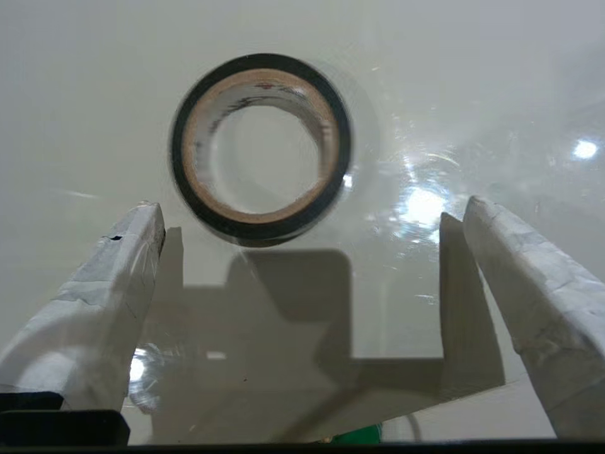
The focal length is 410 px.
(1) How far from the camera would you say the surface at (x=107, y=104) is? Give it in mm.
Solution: about 179 millimeters
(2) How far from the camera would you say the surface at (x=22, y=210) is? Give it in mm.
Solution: about 179 millimeters
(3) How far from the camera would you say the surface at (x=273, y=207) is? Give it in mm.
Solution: about 171 millimeters
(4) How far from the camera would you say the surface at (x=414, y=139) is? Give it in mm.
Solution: about 166 millimeters
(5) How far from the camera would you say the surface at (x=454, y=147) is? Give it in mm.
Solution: about 164 millimeters
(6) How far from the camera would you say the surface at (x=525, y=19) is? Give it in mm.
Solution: about 164 millimeters
